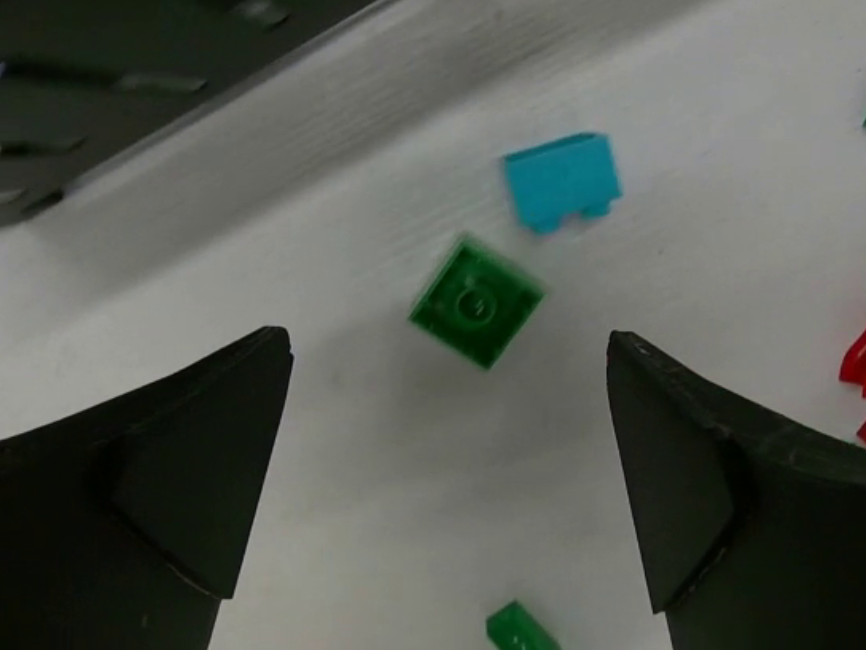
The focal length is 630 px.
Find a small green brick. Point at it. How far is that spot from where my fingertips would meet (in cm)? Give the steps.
Where the fingertips would meet: at (444, 344), depth ≈ 14.9 cm
Small green brick: at (481, 298), depth ≈ 20.2 cm
Forward = object depth - fingertip depth = 20.2 - 14.9 = 5.3 cm
Right of the fingertips ≈ 1.0 cm
Down from the fingertips ≈ -0.9 cm
Distance = √(forward² + right² + down²) = √(5.3² + 1.0² + (-0.9)²) = 5.5 cm
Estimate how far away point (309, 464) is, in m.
0.24
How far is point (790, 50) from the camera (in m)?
0.20
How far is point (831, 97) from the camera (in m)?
0.21
